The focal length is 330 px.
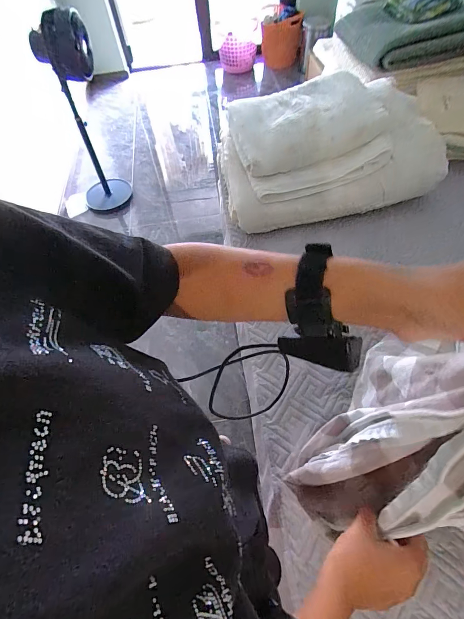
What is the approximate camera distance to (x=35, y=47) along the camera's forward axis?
1.503 metres

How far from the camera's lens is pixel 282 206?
3.427 ft

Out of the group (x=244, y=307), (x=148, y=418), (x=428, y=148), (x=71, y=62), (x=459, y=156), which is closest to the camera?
(x=148, y=418)

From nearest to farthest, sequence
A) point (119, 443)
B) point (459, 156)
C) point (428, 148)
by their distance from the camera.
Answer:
point (119, 443), point (428, 148), point (459, 156)

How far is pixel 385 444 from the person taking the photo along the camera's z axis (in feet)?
1.097

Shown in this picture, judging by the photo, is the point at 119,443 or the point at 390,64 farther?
the point at 390,64

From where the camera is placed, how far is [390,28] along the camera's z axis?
1.105 m

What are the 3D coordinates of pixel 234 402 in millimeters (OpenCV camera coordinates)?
(11, 382, 1360)

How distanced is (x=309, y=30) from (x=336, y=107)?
157.9cm

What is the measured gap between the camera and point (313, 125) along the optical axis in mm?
985

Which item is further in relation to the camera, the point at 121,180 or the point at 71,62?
the point at 121,180

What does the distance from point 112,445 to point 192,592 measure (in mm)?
85

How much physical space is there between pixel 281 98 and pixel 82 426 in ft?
3.999

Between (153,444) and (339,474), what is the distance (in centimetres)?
31.1

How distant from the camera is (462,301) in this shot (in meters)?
0.209

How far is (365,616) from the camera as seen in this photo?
61.0 cm

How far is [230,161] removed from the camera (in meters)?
1.128

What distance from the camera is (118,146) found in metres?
2.479

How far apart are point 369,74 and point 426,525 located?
149.7cm

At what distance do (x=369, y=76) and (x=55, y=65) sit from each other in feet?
4.727

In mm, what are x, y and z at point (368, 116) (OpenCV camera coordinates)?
(401, -568, 971)

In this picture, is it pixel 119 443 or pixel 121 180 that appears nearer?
pixel 119 443

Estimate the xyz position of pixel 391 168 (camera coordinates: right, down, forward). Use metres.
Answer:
(0.475, -0.419, 0.979)
